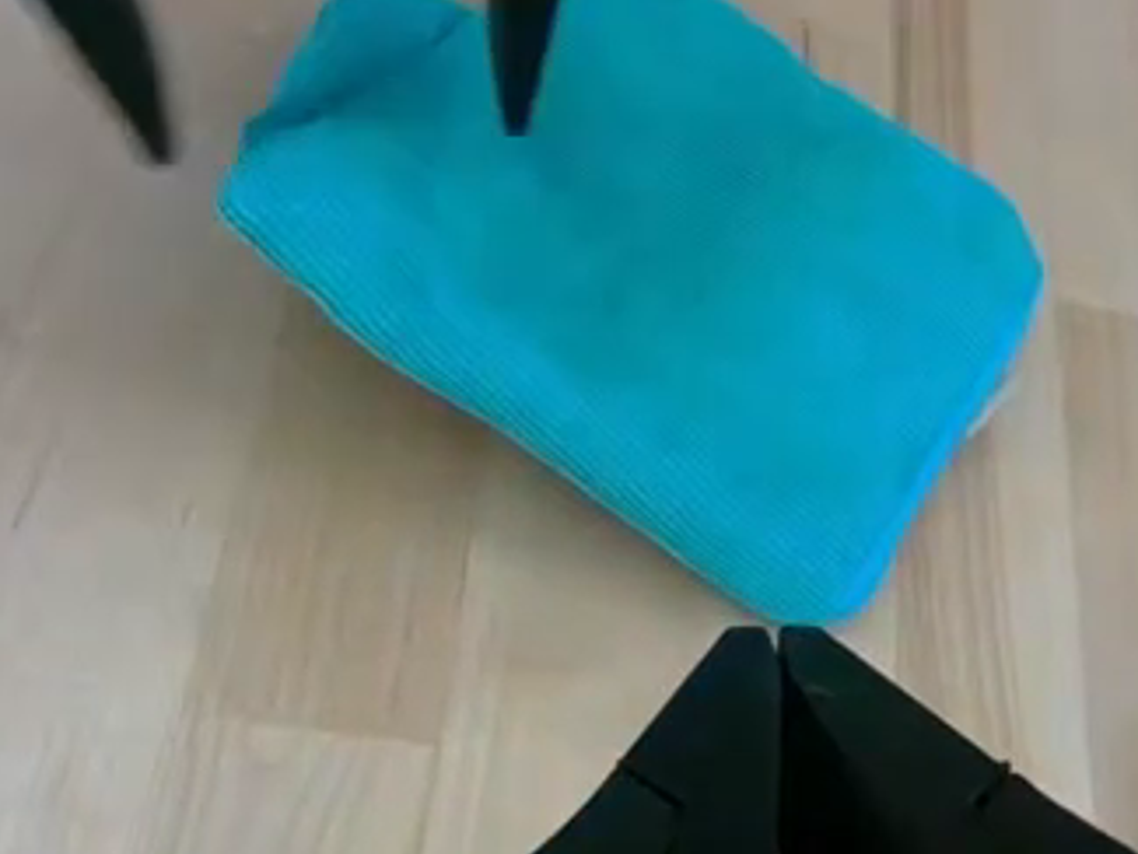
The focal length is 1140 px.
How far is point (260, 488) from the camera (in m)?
0.228
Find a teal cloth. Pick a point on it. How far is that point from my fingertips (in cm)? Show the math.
Where the fingertips would meet: at (773, 696), depth ≈ 11.0 cm
Teal cloth: at (702, 281), depth ≈ 24.8 cm
Ahead = object depth - fingertip depth = 24.8 - 11.0 = 13.8 cm
Right of the fingertips ≈ -0.3 cm
Down from the fingertips ≈ -6.7 cm
Straight-line distance = sqrt(ahead^2 + right^2 + down^2) = sqrt(13.8^2 + (-0.3)^2 + (-6.7)^2) = 15.3 cm
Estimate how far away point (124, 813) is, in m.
0.198
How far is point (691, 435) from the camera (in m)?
0.232
